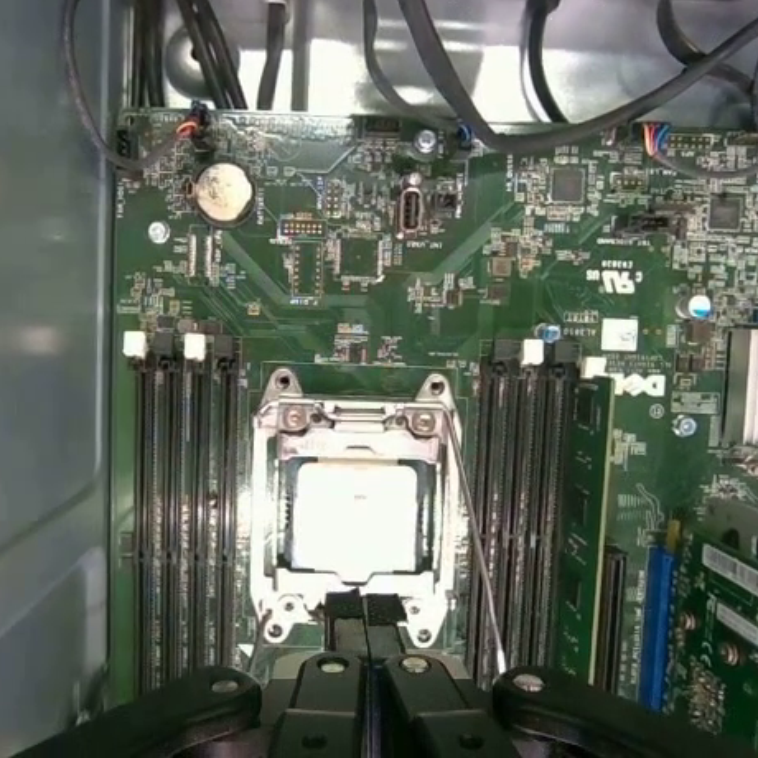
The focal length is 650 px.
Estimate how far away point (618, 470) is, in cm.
24.4
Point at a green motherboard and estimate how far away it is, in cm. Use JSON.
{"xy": [340, 256], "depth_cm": 23.8}
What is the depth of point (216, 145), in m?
0.235
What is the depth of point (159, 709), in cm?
9.8
